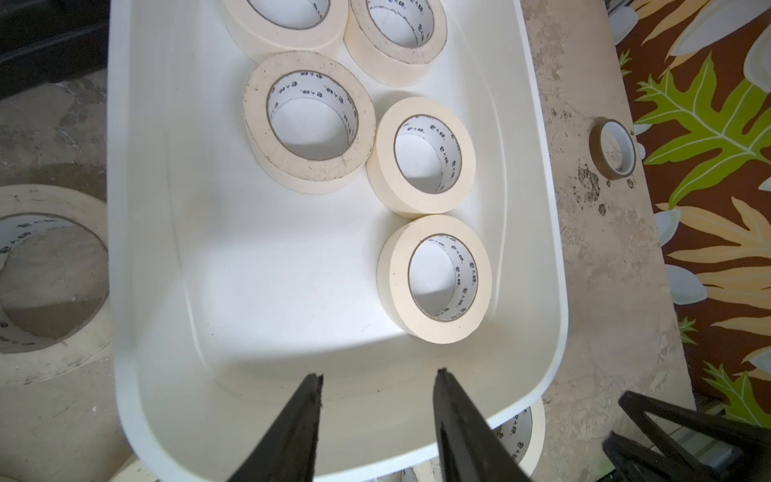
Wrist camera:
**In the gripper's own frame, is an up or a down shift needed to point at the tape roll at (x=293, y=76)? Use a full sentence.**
To aim directly at the tape roll at (x=293, y=76), the end effector must shift, in its own frame, up.

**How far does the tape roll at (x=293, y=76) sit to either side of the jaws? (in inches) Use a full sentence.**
Measured sideways from the fingers, the position of the tape roll at (x=293, y=76) is 3 in to the left.

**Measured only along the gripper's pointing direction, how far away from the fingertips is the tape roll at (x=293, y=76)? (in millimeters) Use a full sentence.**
Moving straight along its axis, the tool tip reaches the level of the tape roll at (x=293, y=76) after 217 mm.

